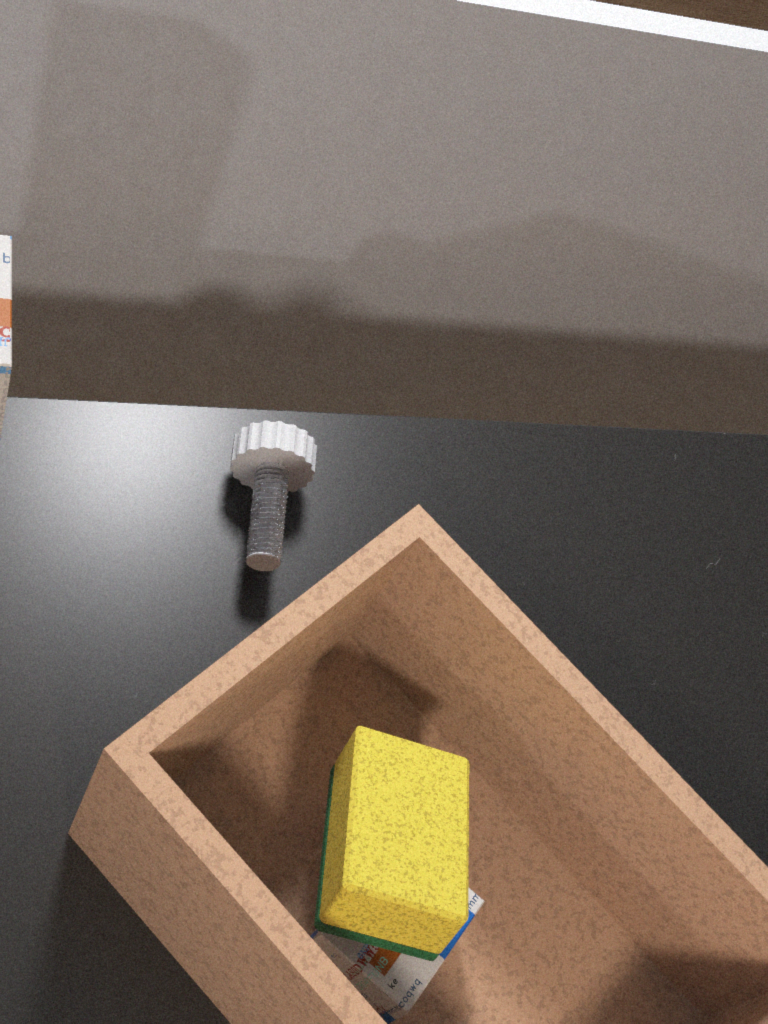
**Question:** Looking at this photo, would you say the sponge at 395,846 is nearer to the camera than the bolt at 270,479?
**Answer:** yes

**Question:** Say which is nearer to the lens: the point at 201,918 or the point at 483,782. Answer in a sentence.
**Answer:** Of the point at 483,782 and the point at 201,918, the one nearer the lens is the point at 201,918.

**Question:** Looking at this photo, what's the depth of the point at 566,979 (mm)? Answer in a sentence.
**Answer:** The camera sees the point at 566,979 at a depth of 697 millimeters.

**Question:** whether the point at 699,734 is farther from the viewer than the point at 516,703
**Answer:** yes

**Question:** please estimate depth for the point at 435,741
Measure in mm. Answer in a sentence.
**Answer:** From the lens, the point at 435,741 is about 740 millimeters away.

